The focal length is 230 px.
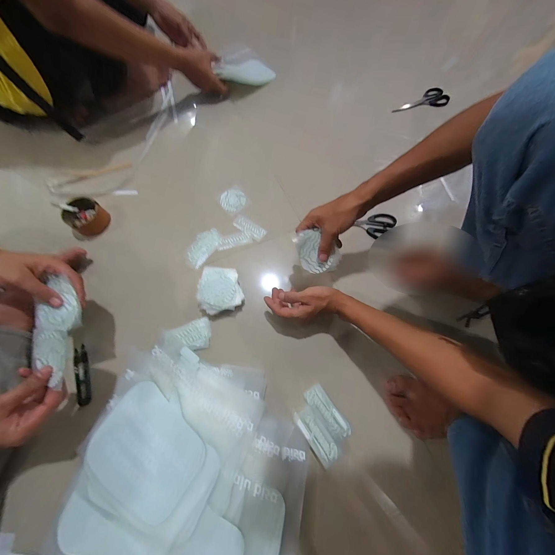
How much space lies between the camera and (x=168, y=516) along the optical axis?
359mm

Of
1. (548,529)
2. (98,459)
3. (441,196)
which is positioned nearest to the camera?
(548,529)

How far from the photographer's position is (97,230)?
57.7cm

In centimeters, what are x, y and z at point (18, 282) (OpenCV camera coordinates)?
(-40.7, 0.8, 36.7)

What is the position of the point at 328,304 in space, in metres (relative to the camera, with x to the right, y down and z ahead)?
(0.097, 0.051, 0.439)

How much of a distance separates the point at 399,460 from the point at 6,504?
71.1 centimetres

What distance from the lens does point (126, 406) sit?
43.9 centimetres

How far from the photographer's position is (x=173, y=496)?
368mm

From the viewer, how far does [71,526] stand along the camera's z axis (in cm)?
36.0

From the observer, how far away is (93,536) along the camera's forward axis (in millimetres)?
352

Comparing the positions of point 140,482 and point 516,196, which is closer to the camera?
point 516,196

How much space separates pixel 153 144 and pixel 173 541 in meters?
0.890

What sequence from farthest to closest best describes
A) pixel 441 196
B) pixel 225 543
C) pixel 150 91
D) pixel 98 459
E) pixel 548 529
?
pixel 150 91, pixel 441 196, pixel 98 459, pixel 225 543, pixel 548 529

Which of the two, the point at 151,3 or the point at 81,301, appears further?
the point at 151,3

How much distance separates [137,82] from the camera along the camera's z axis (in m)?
0.737

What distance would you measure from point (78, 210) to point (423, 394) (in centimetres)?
87.2

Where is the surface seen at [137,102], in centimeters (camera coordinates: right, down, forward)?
(-45.0, -56.1, 74.9)

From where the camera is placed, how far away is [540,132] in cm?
17.7

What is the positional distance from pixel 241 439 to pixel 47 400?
0.991 feet

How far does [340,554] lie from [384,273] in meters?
0.552

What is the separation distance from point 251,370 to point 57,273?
0.385 m

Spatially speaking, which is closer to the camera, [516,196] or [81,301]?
[516,196]

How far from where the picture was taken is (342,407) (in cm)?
47.9
